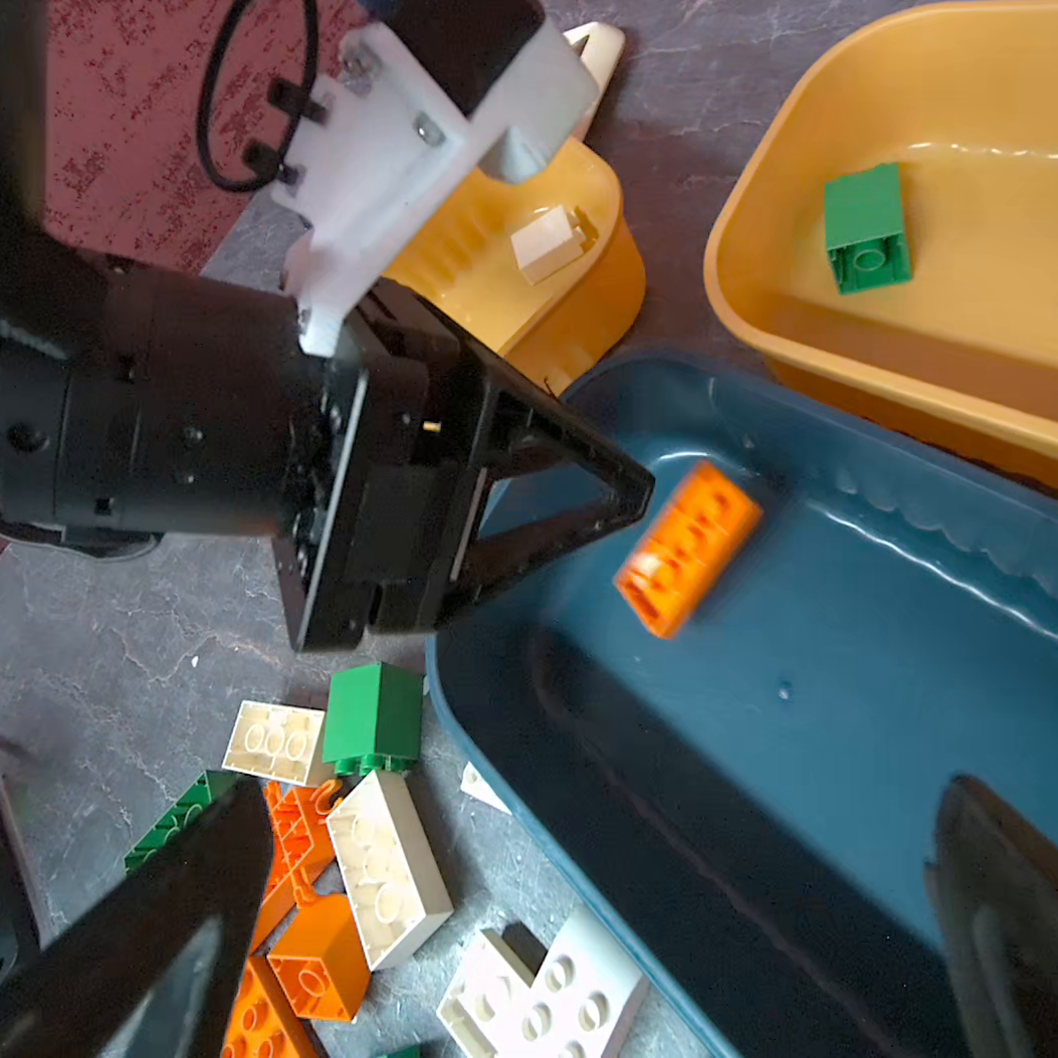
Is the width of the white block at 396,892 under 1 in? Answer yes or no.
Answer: No
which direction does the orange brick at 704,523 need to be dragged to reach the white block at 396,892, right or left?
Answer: Left
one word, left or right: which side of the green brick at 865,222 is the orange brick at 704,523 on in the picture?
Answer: Left
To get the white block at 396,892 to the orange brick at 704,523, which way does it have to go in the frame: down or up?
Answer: Up
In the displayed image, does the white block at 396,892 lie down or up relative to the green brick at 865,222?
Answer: Down
